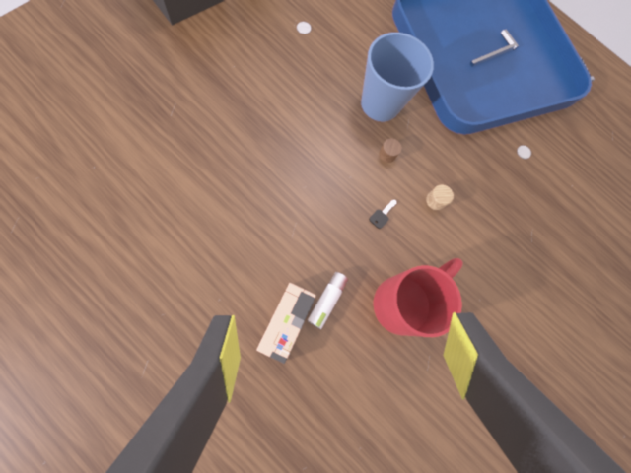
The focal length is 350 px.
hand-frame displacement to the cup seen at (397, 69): Right 4.0 inches, then up 3.1 inches, then forward 15.8 inches.
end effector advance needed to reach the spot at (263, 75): 16.6 inches.
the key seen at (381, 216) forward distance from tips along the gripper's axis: 11.6 inches.
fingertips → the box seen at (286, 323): 9.5 inches.
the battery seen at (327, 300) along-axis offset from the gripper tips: 8.1 inches.
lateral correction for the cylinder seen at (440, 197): Right.
